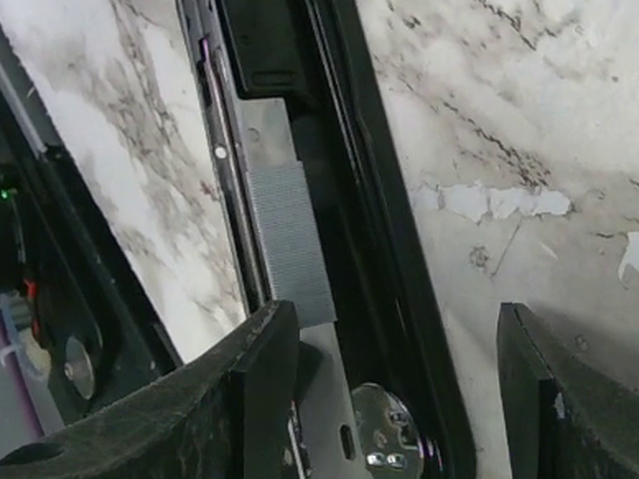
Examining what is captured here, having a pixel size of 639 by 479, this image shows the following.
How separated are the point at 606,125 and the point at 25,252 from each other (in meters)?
0.315

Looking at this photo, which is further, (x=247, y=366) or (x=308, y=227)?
(x=308, y=227)

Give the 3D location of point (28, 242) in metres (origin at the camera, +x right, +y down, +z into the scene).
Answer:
(-0.139, 0.001, 0.371)

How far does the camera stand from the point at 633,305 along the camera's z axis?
0.415 ft

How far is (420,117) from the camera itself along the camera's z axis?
0.530 feet

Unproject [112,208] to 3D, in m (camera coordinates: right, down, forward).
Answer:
(-0.085, -0.013, 0.315)

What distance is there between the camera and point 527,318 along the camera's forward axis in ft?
0.412

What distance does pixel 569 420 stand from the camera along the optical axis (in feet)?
0.268

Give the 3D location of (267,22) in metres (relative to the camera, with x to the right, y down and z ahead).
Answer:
(-0.011, -0.050, 0.168)

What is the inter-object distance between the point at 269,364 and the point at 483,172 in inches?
2.45

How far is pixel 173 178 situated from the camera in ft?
0.872

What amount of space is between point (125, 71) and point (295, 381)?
177 mm

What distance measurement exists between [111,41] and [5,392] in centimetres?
31.5

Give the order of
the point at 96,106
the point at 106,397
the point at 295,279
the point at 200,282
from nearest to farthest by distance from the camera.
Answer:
the point at 295,279 → the point at 200,282 → the point at 96,106 → the point at 106,397

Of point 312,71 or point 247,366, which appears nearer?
point 247,366

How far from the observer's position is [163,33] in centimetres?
25.2

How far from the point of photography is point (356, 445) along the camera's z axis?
0.164 metres

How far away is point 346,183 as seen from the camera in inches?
6.70

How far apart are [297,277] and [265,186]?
21mm

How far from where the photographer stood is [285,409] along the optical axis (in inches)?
5.31

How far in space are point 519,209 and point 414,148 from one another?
3.2 centimetres

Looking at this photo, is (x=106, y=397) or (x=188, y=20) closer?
(x=188, y=20)

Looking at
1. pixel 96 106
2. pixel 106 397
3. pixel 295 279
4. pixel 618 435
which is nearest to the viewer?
pixel 618 435
